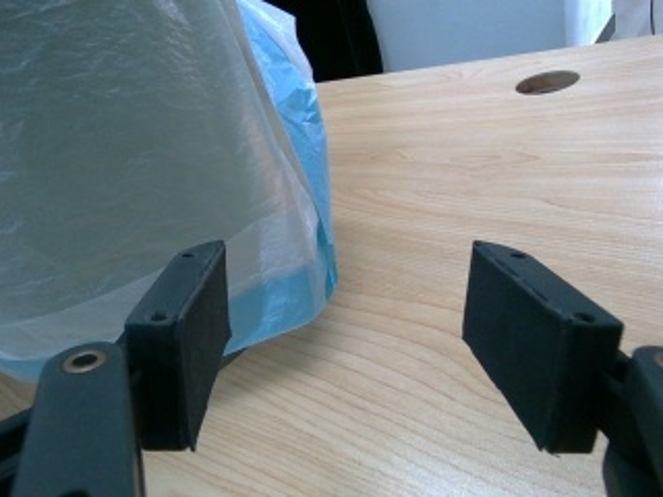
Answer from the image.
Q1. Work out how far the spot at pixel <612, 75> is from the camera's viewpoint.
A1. ~370 mm.

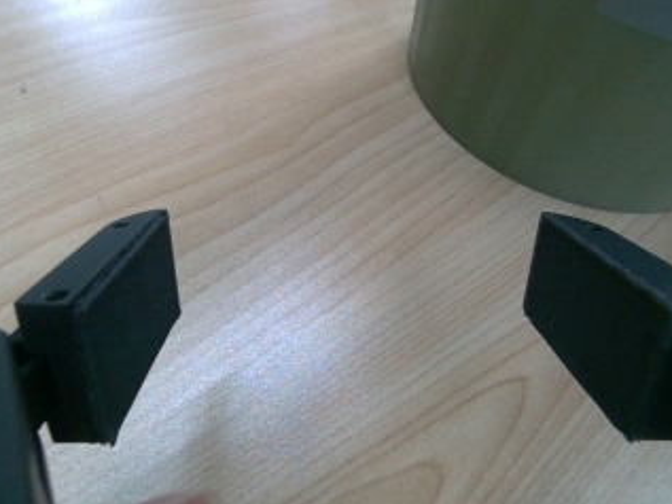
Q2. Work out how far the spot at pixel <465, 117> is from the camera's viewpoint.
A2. ~188 mm.

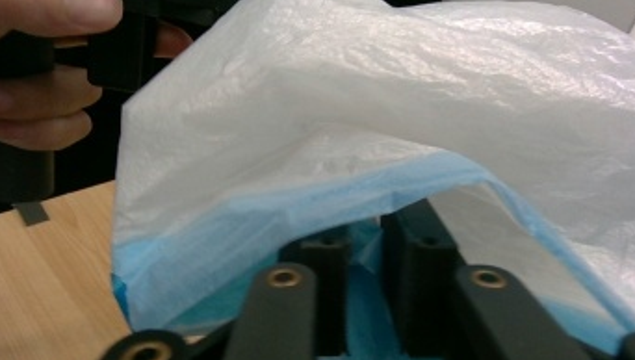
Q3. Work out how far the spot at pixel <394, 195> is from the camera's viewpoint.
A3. ~84 mm.

